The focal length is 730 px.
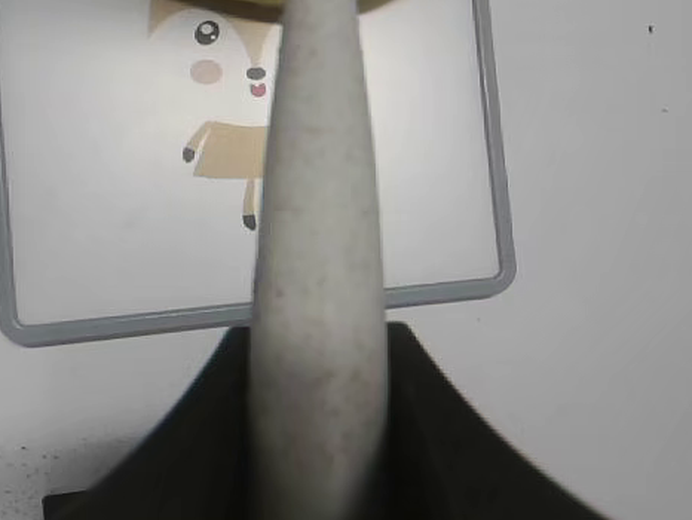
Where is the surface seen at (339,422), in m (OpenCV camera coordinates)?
(-0.001, 0.020, 0.091)

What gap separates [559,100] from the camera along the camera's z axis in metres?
0.346

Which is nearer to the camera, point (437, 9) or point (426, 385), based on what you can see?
point (426, 385)

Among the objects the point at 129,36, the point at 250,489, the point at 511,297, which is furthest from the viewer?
the point at 511,297

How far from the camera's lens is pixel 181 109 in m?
0.316

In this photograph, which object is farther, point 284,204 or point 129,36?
point 129,36

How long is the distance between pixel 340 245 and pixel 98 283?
23.5 centimetres

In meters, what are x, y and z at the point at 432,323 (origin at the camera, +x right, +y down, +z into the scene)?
(0.040, 0.029, 0.336)

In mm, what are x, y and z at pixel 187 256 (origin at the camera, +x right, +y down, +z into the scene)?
(-69, -2, 314)

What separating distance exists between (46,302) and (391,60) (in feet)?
0.605

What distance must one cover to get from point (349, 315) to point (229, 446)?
0.90 inches

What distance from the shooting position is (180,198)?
31.4 cm

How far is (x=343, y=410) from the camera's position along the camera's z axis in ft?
0.301

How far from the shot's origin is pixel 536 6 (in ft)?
1.132

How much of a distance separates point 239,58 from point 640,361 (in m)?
0.232

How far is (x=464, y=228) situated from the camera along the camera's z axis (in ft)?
1.094

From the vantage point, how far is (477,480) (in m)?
0.077

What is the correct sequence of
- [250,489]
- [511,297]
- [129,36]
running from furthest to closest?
[511,297] > [129,36] > [250,489]

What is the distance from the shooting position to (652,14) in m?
0.353

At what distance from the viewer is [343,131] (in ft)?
0.350

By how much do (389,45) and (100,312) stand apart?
0.573 feet

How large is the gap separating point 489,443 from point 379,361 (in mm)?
19

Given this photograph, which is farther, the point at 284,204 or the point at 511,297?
the point at 511,297
